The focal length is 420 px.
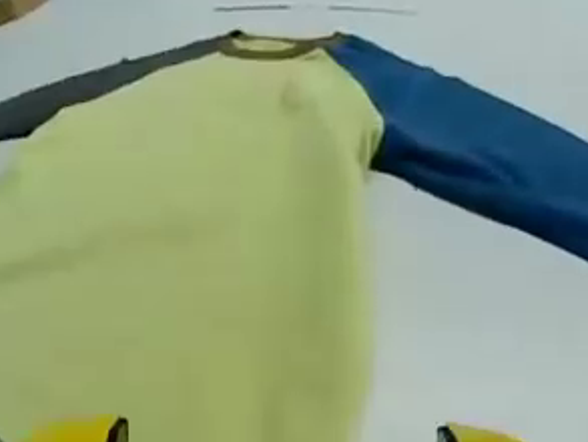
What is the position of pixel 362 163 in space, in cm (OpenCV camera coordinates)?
(4.2, -3.5, 25.4)

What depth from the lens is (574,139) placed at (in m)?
0.251

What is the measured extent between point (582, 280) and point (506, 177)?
82mm

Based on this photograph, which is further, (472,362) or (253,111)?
(253,111)

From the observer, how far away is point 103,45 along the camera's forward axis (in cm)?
53.5

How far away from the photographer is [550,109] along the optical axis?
11.09 inches

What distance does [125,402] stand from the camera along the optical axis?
16.8cm

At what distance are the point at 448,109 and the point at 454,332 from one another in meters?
0.181

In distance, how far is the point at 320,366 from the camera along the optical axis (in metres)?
0.168

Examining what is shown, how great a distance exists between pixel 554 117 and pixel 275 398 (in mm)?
279

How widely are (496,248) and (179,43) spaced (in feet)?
1.434

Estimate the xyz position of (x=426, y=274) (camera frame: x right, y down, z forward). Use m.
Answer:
(0.062, 0.025, 0.192)

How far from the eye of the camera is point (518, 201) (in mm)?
217

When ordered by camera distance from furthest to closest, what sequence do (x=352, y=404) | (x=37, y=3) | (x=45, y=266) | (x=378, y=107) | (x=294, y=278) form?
(x=37, y=3)
(x=378, y=107)
(x=45, y=266)
(x=294, y=278)
(x=352, y=404)

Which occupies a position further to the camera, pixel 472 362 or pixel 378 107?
pixel 378 107

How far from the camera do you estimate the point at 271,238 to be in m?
0.217

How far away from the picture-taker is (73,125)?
33.6 centimetres

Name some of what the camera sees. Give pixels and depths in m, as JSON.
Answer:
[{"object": "blue sleeve", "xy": [558, 199], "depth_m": 0.209}, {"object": "garment", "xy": [197, 230], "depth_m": 0.229}]
